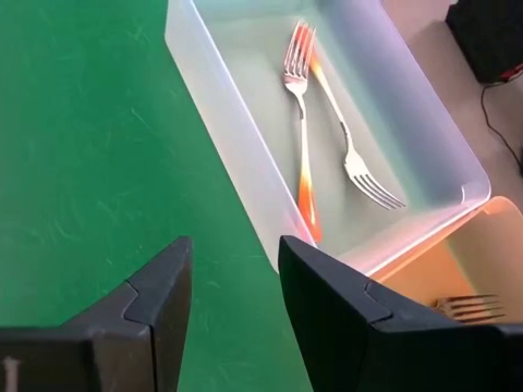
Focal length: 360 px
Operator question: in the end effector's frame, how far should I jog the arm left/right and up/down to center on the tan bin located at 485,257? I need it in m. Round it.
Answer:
right by 0.23, down by 0.10
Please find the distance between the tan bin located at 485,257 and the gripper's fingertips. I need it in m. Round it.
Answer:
0.30
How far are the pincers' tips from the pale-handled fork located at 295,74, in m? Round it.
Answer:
0.28
